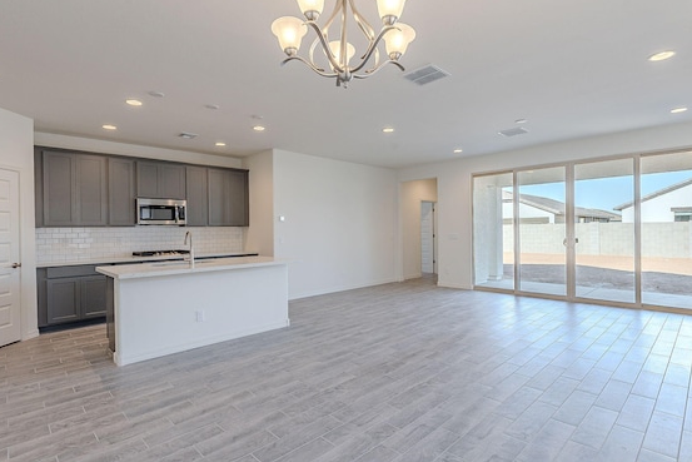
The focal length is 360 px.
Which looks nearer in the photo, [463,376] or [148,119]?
[463,376]

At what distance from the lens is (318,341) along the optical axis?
421 centimetres

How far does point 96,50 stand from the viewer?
112 inches

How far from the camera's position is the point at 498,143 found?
20.6ft

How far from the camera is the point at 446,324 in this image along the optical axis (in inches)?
191

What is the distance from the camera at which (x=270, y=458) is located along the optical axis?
208cm

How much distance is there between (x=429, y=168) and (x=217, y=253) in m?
4.98

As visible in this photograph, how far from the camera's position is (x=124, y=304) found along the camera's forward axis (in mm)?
3528

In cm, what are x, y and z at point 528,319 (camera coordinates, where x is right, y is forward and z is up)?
(258, 507, -126)

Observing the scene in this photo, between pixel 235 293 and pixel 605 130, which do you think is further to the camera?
pixel 605 130

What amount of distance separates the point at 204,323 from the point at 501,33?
4.04 metres

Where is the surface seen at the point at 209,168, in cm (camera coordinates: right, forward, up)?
(-252, 654, 115)

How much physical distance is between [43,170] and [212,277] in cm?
300

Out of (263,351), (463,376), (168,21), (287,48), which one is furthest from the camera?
(263,351)

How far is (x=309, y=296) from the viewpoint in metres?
6.93

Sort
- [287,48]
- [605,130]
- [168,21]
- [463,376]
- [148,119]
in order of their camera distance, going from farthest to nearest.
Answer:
[605,130], [148,119], [463,376], [168,21], [287,48]

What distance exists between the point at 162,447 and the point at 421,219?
330 inches

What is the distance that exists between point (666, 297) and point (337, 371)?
18.3ft

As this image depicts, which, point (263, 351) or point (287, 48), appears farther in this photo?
point (263, 351)

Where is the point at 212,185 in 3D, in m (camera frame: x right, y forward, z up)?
(-2.49, 6.59, 0.83)

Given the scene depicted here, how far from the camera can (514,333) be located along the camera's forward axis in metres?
4.42

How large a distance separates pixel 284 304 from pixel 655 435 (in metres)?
3.79

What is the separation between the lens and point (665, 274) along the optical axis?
18.3 feet
